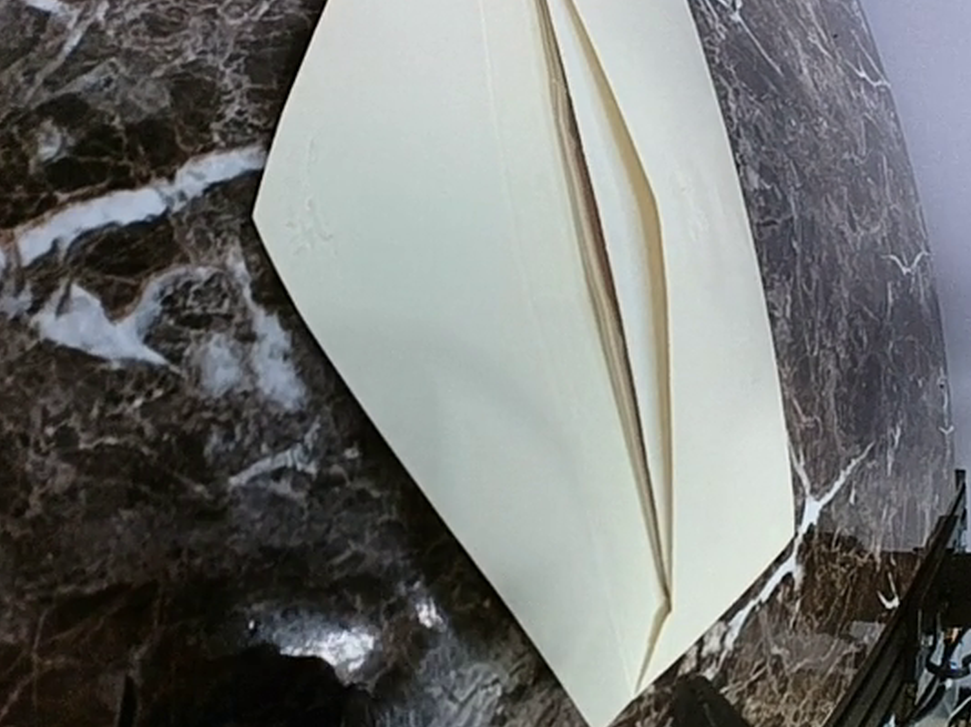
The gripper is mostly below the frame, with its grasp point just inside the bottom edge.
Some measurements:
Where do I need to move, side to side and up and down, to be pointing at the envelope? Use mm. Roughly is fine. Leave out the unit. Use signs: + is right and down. -5, -67
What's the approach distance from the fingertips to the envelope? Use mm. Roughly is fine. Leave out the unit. 69
